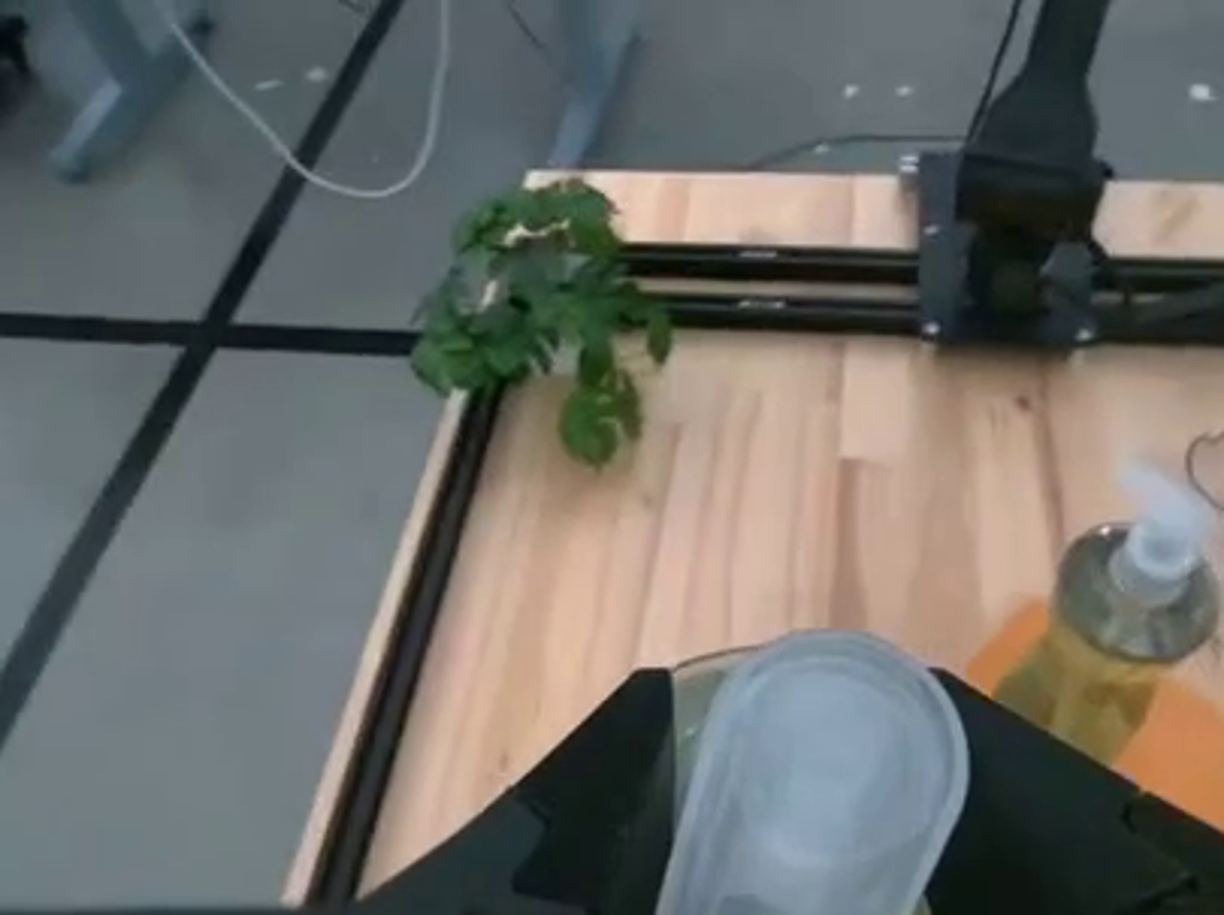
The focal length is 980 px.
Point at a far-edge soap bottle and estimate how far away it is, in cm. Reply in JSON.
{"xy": [1134, 605], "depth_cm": 37.0}
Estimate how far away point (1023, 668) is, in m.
0.459
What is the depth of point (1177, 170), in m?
2.096
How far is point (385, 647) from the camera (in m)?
0.602
